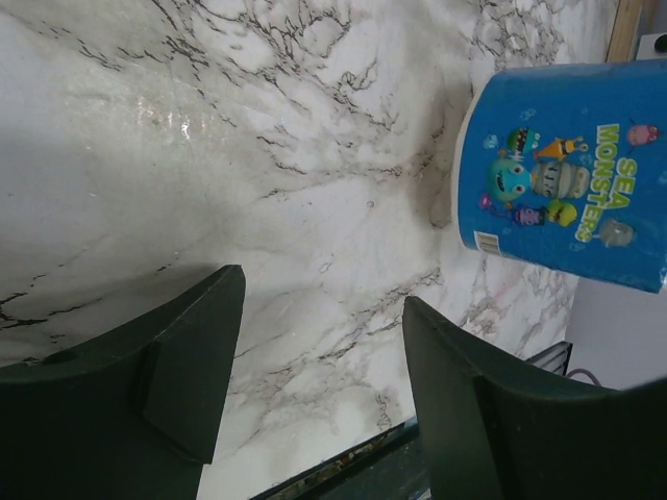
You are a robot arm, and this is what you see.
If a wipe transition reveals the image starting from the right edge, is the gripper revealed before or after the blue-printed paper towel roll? after
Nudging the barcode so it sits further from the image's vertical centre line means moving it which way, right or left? right
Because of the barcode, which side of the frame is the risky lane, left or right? right
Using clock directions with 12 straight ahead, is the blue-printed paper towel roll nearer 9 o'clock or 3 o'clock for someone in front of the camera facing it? 9 o'clock
